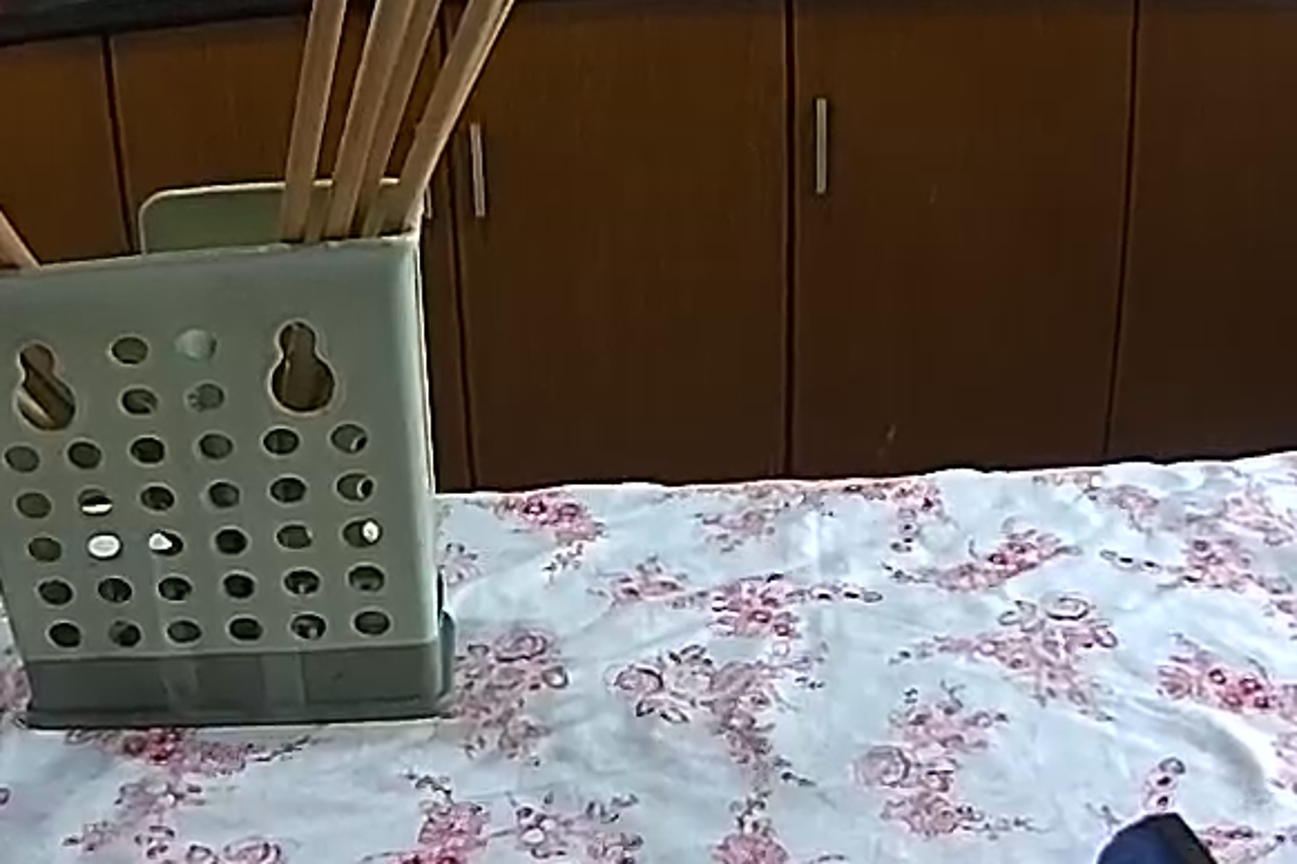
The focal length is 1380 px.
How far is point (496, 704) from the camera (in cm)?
38.8
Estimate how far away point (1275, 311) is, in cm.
150.5
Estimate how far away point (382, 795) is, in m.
0.348
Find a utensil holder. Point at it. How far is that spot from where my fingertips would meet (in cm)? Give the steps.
Where the fingertips would meet: at (534, 823), depth ≈ 12.9 cm
Utensil holder: at (195, 418), depth ≈ 34.3 cm
Forward = object depth - fingertip depth = 34.3 - 12.9 = 21.4 cm
Right of the fingertips ≈ -8.4 cm
Down from the fingertips ≈ -4.3 cm
Total distance = √(forward² + right² + down²) = √(21.4² + (-8.4)² + (-4.3)²) = 23.4 cm
